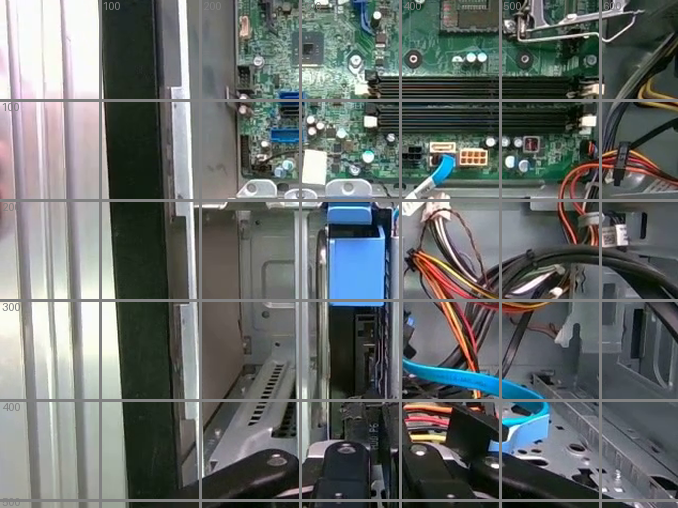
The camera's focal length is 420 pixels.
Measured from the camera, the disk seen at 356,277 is 162 mm away.
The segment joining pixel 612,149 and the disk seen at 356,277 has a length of 228 mm.
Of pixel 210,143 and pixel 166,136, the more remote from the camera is pixel 210,143.
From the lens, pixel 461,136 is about 290 mm away.
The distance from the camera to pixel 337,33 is 288 mm.
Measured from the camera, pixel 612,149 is 282 mm away.
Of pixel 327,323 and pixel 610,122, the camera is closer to pixel 327,323.
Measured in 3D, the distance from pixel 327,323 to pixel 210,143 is 136 mm.
